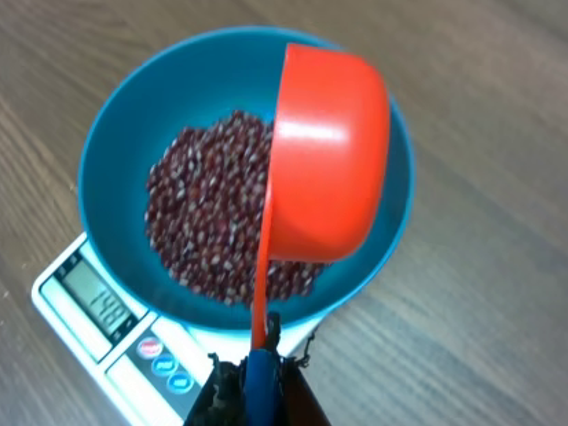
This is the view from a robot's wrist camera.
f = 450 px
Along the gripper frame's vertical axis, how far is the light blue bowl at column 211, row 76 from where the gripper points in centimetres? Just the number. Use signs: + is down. -4.0
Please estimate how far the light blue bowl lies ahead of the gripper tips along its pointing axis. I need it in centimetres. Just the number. 21.0
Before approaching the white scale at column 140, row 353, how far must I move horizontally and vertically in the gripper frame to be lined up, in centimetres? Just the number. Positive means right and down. (-8.1, 11.8)
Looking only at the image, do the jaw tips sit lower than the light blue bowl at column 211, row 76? yes
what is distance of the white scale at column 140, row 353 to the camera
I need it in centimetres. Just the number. 27.7
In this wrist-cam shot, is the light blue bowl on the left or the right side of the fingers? left
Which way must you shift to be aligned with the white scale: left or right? left
